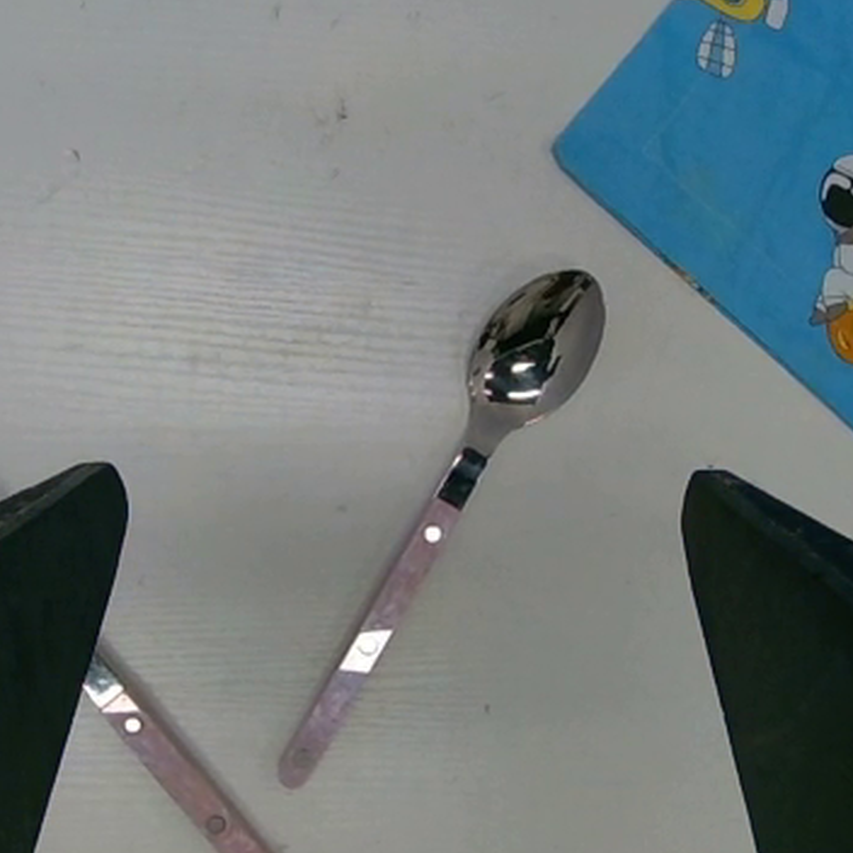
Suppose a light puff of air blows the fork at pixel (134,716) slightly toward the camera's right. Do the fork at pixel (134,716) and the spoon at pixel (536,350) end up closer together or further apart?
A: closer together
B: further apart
A
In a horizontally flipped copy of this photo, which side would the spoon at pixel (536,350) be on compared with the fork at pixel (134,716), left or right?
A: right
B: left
B
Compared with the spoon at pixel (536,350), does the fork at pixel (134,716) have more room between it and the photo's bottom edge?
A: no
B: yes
A
